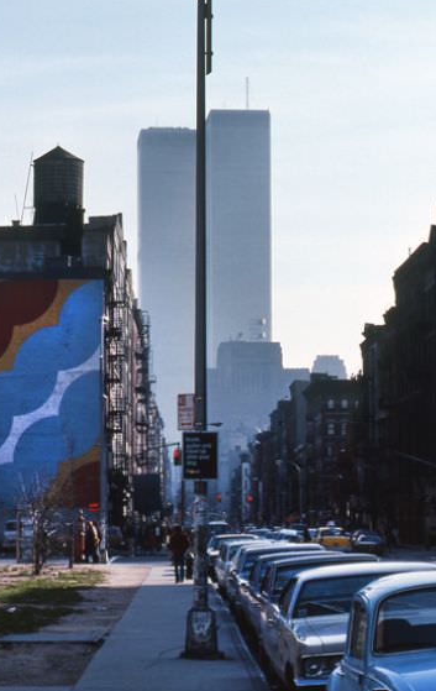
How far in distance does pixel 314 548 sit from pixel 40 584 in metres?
19.5

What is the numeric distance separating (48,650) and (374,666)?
46.3ft

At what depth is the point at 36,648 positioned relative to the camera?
2401cm

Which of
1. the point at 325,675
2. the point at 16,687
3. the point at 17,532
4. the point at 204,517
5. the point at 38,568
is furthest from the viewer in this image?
the point at 17,532

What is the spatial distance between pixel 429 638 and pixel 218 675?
909 cm

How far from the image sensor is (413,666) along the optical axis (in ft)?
33.1

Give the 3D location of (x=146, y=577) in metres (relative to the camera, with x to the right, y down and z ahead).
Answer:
(-2.61, 8.46, 55.23)

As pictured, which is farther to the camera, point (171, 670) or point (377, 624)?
point (171, 670)

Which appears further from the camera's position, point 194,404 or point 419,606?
point 194,404

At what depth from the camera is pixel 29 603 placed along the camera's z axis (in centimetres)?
3583

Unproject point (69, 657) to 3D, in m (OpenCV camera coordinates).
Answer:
(-2.23, 4.68, 22.77)

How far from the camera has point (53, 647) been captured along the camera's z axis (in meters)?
24.4

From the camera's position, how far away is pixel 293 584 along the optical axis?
16.9 meters

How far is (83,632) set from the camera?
27.6m

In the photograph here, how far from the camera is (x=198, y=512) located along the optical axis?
862 inches

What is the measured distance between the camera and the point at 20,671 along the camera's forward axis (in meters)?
20.4

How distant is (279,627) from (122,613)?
16619 millimetres

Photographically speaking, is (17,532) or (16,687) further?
(17,532)

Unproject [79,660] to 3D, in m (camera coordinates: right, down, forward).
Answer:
(-2.03, 4.62, 22.20)

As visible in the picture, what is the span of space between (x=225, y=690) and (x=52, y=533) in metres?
41.4

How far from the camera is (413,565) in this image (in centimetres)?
1642

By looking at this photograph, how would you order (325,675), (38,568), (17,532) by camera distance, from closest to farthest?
1. (325,675)
2. (38,568)
3. (17,532)

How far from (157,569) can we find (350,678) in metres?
56.5
